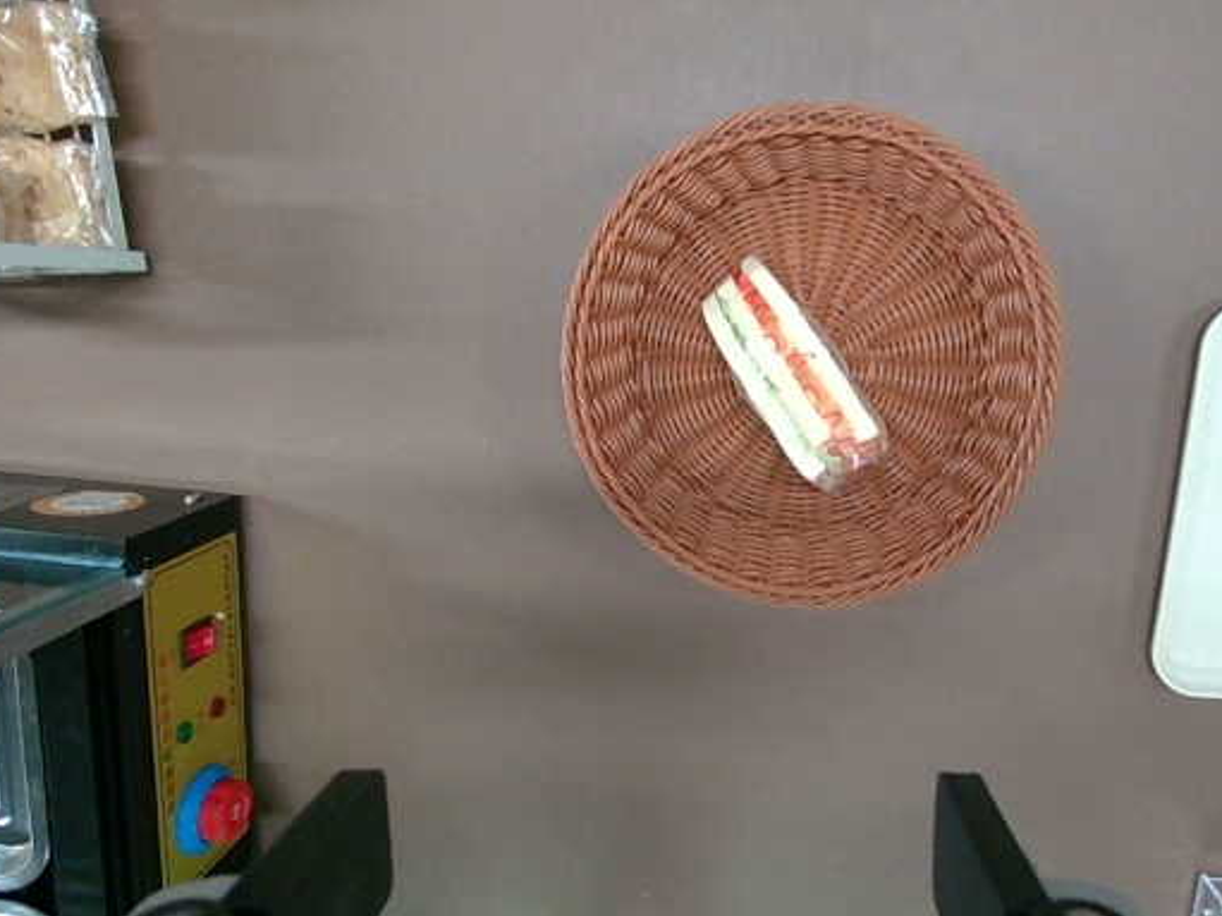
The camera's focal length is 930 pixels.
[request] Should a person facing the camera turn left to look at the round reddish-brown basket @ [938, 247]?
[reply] yes
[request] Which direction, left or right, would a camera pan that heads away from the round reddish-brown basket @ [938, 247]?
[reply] left
